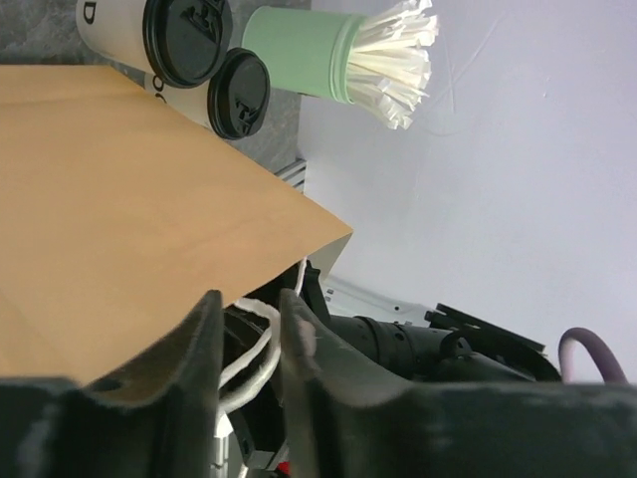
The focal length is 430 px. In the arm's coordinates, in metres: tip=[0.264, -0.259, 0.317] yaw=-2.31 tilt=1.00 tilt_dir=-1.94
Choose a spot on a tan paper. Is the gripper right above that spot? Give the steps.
Tan paper: at (50, 209)
Spot straight below the gripper: (15, 190)
Gap right in the picture ≈ 0.006 m
Gap up in the picture ≈ -0.008 m
Picture right, in the arm's axes = (cos(yaw), sin(yaw)) = (cos(-2.31), sin(-2.31)) = (-0.674, -0.739)
Picture up, in the arm's axes = (-sin(yaw), cos(yaw)) = (0.739, -0.674)
Move = gap right * picture right + gap up * picture up = 0.006 * (-0.674, -0.739) + (-0.008) * (0.739, -0.674) = (-0.010, 0.001) m
New position = tip + move = (0.264, -0.259) + (-0.010, 0.001) = (0.254, -0.258) m
Distance to move = sqrt((-0.010)^2 + 0.001^2) = 0.010 m
Lined up (within 0.02 m)? 0.010 < 0.02, so yes
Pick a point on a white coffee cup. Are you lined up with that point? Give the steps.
White coffee cup: at (164, 37)
Spot straight below the gripper: (15, 190)
Gap right in the picture ≈ 0.159 m
Gap up in the picture ≈ 0.051 m
Picture right, in the arm's axes = (cos(yaw), sin(yaw)) = (cos(-2.31), sin(-2.31)) = (-0.674, -0.739)
Picture up, in the arm's axes = (-sin(yaw), cos(yaw)) = (0.739, -0.674)
Move = gap right * picture right + gap up * picture up = 0.159 * (-0.674, -0.739) + 0.051 * (0.739, -0.674) = (-0.069, -0.152) m
New position = tip + move = (0.264, -0.259) + (-0.069, -0.152) = (0.195, -0.411) m
Distance to move = sqrt((-0.069)^2 + (-0.152)^2) = 0.167 m
Lined up (within 0.02 m)? 0.167 >= 0.02, so no
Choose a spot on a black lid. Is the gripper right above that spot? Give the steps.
Black lid: at (187, 25)
Spot straight below the gripper: (15, 190)
Gap right in the picture ≈ 0.185 m
Gap up in the picture ≈ 0.057 m
Picture right, in the arm's axes = (cos(yaw), sin(yaw)) = (cos(-2.31), sin(-2.31)) = (-0.674, -0.739)
Picture up, in the arm's axes = (-sin(yaw), cos(yaw)) = (0.739, -0.674)
Move = gap right * picture right + gap up * picture up = 0.185 * (-0.674, -0.739) + 0.057 * (0.739, -0.674) = (-0.083, -0.175) m
New position = tip + move = (0.264, -0.259) + (-0.083, -0.175) = (0.181, -0.434) m
Distance to move = sqrt((-0.083)^2 + (-0.175)^2) = 0.194 m
Lined up (within 0.02 m)? 0.194 >= 0.02, so no
